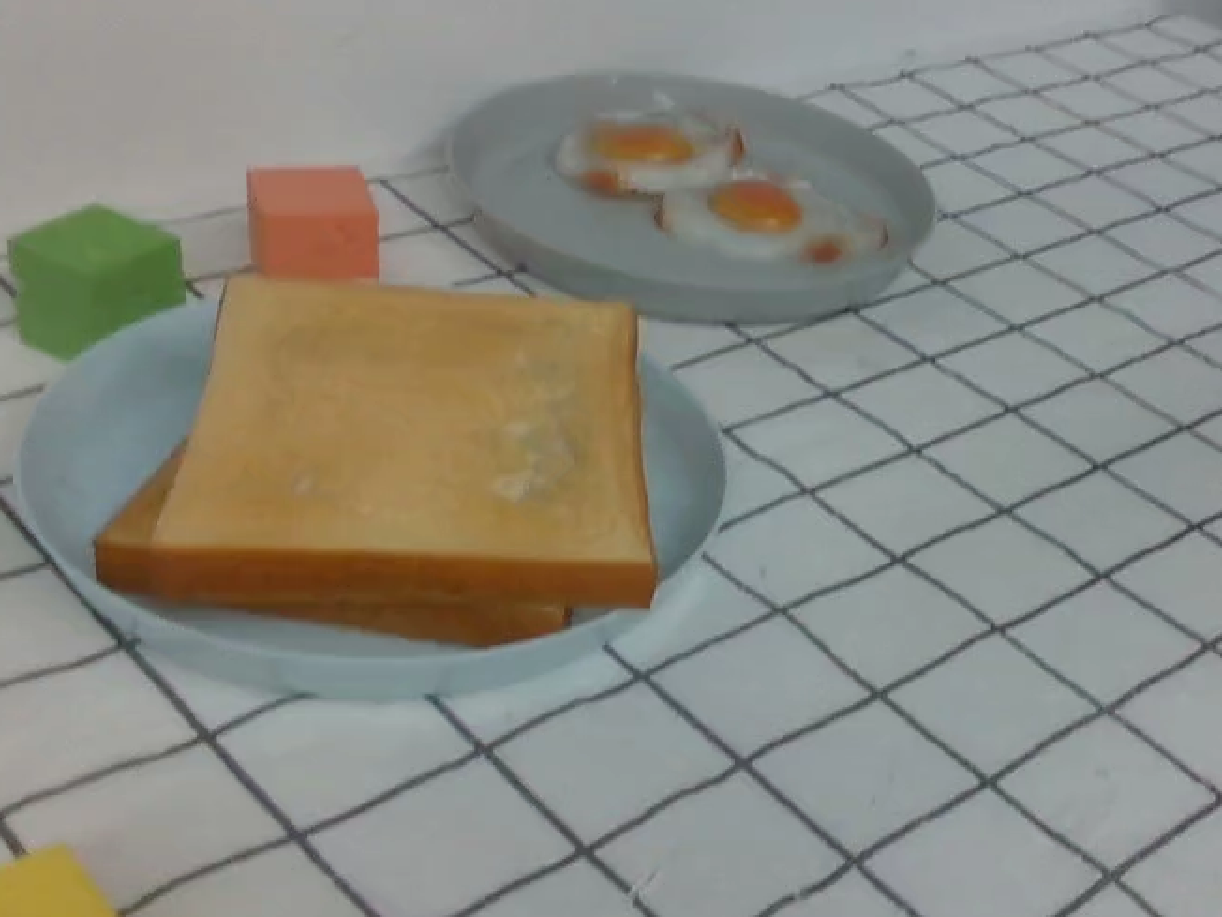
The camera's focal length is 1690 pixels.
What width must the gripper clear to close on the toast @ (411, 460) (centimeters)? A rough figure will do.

Approx. 11cm

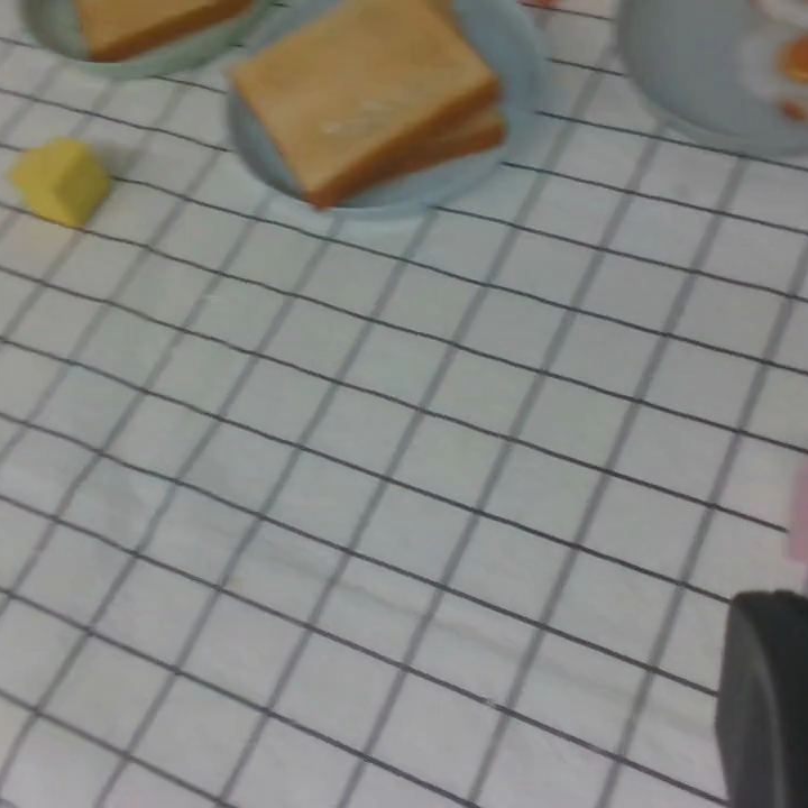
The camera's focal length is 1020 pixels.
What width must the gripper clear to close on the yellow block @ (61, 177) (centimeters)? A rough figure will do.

Approx. 5cm

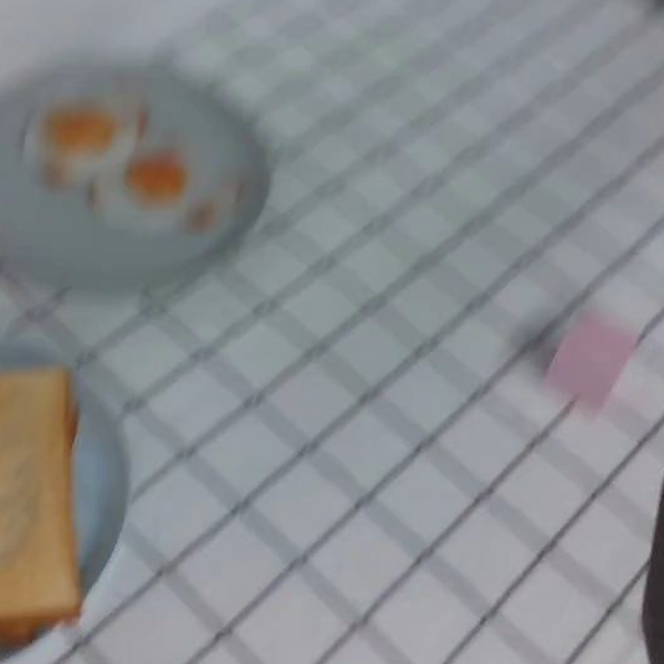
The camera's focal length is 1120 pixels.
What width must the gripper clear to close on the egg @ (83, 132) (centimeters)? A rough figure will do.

Approx. 7cm

